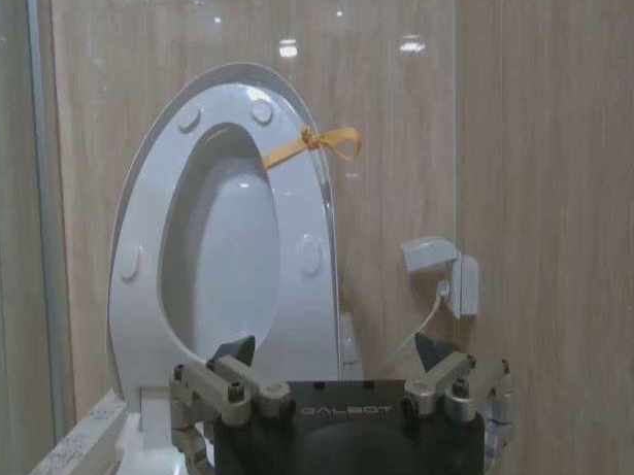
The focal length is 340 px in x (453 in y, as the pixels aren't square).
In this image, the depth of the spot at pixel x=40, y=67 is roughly 0.868 m.
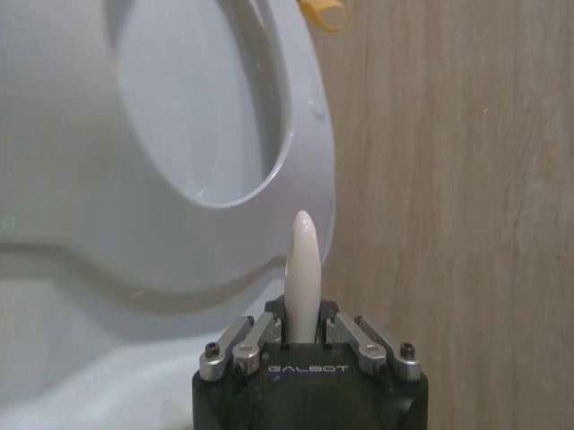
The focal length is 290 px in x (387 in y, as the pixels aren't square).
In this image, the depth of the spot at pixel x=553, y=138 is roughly 0.454 m.
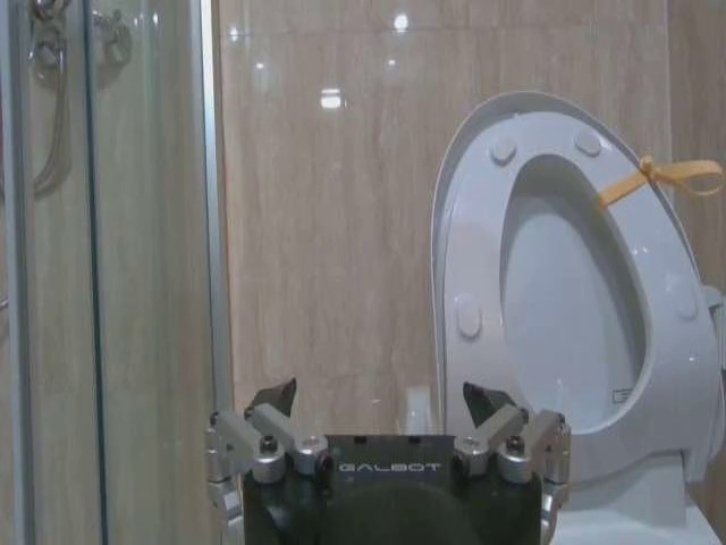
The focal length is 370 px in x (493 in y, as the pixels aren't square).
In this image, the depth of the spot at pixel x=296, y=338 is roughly 0.786 m.
